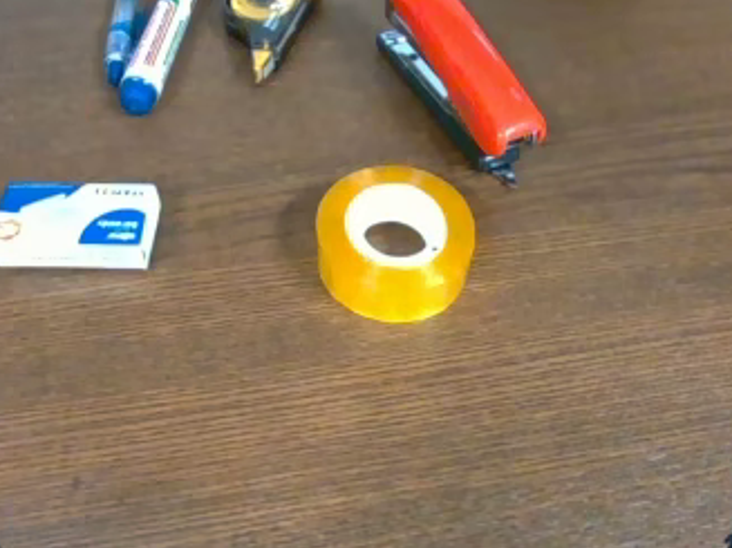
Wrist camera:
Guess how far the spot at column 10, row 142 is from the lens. 29.2cm
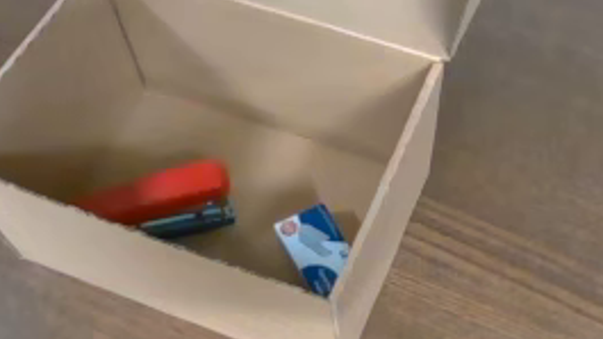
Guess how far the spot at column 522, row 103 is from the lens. 45.3cm
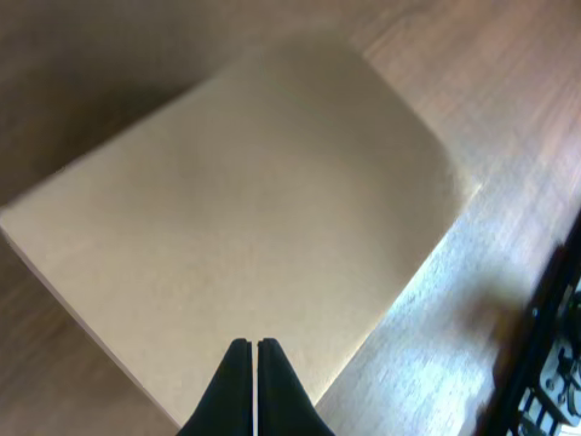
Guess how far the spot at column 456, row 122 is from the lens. 42.9cm
